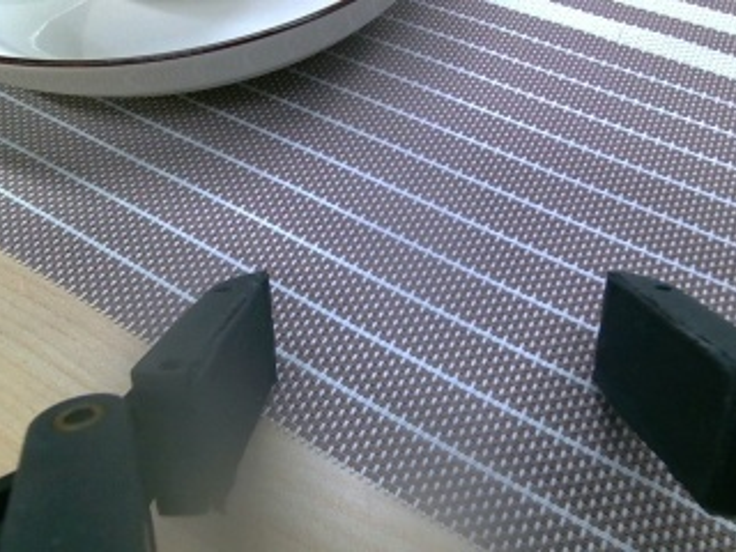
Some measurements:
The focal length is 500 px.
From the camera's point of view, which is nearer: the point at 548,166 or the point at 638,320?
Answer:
the point at 638,320
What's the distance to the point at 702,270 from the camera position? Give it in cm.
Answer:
approx. 11.5 cm
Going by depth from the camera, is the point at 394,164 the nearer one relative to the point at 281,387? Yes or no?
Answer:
no
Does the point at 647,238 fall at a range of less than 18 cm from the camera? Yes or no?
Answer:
yes
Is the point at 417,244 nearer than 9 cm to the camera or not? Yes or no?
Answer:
no
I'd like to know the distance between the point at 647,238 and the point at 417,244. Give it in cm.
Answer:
approx. 5.7 cm
